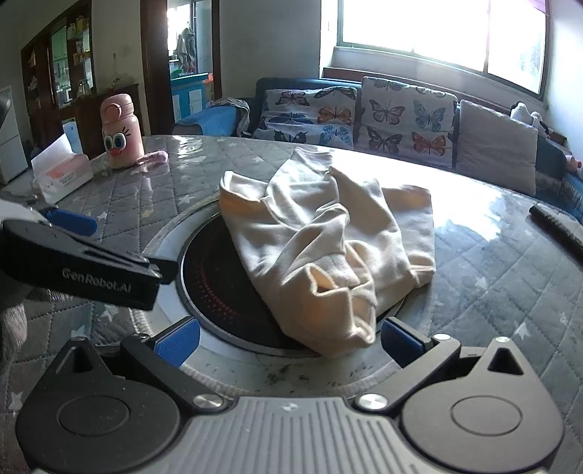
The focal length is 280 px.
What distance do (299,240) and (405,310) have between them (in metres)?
0.12

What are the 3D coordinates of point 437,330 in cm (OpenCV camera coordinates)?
(12.5, 7.8, 20.8)

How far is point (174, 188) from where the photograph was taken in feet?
1.34

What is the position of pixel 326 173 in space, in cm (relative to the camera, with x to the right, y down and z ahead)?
(5.2, -9.5, 41.7)

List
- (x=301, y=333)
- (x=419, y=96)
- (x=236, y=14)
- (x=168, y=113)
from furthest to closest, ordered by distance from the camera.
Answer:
1. (x=168, y=113)
2. (x=236, y=14)
3. (x=419, y=96)
4. (x=301, y=333)

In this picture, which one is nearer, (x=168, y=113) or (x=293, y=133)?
(x=293, y=133)

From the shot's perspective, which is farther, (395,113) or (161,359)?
(395,113)

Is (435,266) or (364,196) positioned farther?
(364,196)

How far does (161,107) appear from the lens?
237.0cm

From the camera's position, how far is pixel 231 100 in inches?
64.45

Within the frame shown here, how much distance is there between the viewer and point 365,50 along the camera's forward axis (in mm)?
1976

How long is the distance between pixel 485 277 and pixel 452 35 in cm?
265.7

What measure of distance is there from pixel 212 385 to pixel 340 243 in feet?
0.50

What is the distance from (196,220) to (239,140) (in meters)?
0.32

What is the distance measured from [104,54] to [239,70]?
171.6 centimetres

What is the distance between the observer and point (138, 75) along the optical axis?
2070 mm

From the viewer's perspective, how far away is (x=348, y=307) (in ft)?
0.56

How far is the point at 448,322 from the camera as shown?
214mm

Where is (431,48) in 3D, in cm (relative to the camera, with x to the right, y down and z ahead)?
(124.5, -169.2, 187.0)

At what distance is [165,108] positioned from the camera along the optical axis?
2406mm

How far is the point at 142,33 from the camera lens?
1.82 m

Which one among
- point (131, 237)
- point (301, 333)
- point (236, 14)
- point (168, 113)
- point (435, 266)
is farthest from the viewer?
point (168, 113)

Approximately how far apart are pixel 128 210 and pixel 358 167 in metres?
0.38
